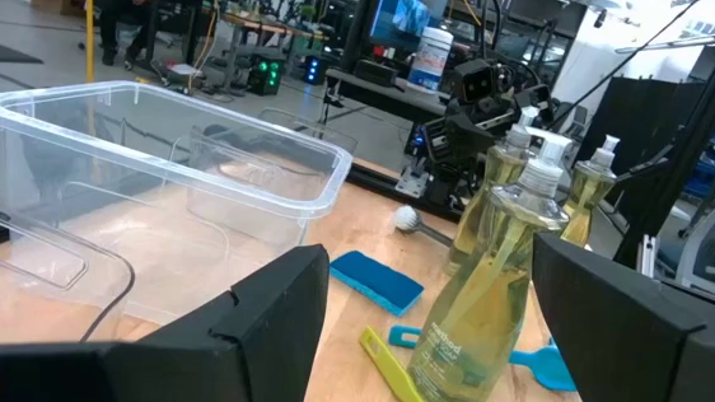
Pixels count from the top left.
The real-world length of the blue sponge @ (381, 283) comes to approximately 107 mm.
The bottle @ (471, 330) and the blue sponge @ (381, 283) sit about 182 mm from each other.
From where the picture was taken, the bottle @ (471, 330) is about 320 mm away.
